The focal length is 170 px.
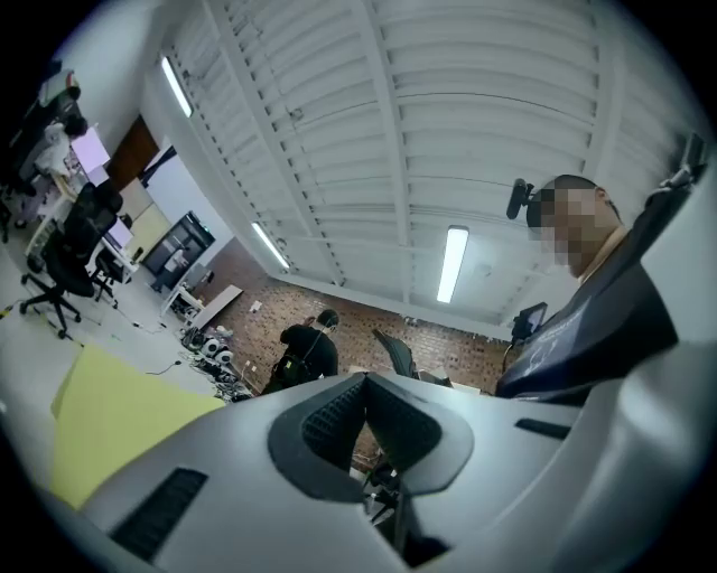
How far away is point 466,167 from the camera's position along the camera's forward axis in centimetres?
118.6

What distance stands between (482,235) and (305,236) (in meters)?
2.766

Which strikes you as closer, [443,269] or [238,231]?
[443,269]

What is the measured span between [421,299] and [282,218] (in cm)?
297.1

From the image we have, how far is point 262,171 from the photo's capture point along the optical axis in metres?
2.106

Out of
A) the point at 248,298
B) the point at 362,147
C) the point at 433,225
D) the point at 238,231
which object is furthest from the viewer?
the point at 248,298

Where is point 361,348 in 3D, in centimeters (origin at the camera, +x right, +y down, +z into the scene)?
(-1.5, 98.7, 270.8)

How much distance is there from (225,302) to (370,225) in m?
4.518

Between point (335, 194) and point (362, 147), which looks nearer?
point (362, 147)

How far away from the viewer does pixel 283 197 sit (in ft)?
7.884

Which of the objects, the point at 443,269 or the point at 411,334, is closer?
the point at 443,269

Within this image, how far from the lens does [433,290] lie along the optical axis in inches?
108.06

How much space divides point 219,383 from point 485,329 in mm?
4291

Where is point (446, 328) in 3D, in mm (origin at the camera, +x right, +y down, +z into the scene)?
(1380, 648, 2577)

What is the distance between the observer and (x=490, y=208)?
136.8 centimetres

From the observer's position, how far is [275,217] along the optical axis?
2.935 m

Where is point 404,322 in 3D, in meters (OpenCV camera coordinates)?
(0.731, 0.581, 2.820)

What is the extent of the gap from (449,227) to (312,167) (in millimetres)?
1772

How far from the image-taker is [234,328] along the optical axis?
3.571 meters

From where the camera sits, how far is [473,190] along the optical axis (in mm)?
1321

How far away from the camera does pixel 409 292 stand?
281.9 centimetres

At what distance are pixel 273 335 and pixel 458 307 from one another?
362.0cm

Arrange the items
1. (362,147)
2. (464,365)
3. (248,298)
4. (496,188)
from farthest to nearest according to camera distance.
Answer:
(248,298) > (464,365) > (362,147) > (496,188)
